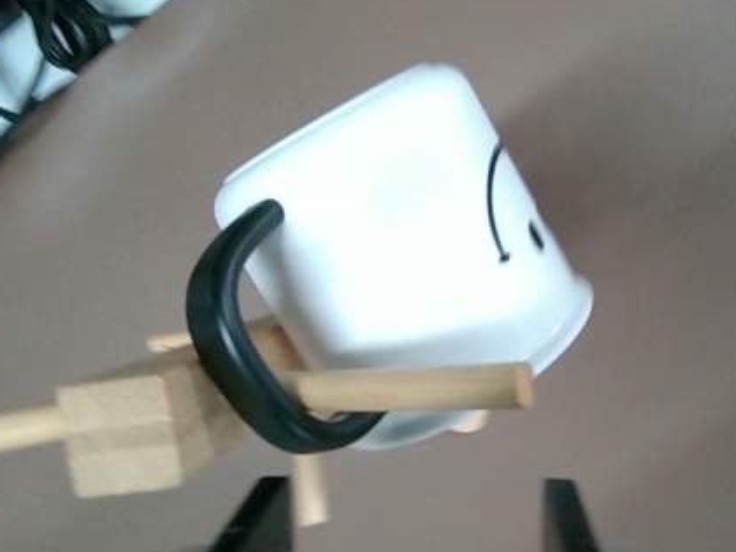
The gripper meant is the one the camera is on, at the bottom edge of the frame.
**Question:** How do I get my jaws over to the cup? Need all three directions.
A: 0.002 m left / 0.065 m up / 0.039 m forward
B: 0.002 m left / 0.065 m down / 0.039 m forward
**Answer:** A

